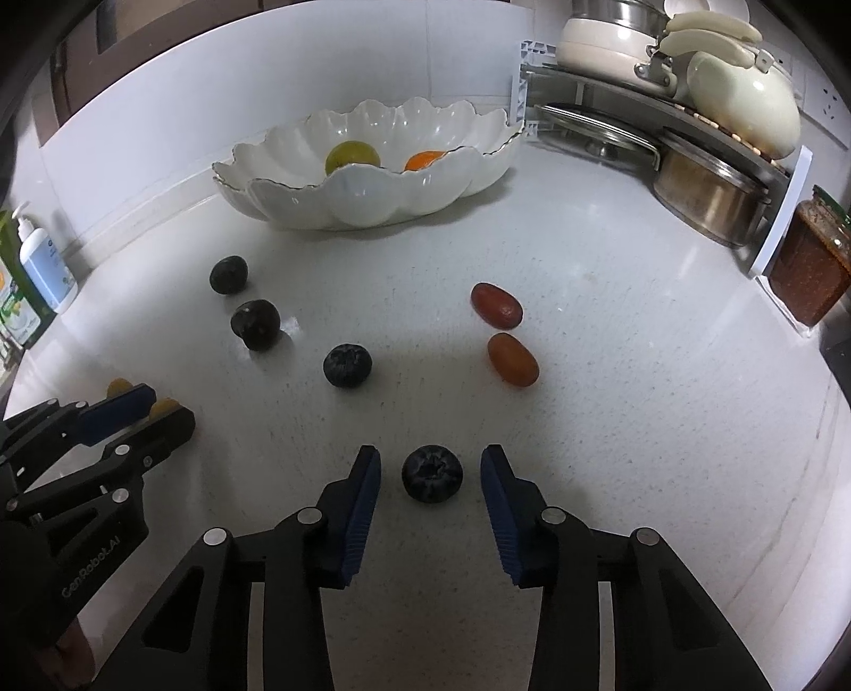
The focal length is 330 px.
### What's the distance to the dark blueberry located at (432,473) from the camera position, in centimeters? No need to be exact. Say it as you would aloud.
eleven centimetres

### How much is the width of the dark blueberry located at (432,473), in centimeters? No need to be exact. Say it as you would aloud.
two centimetres

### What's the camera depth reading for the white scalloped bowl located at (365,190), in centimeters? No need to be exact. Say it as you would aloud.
seventeen centimetres

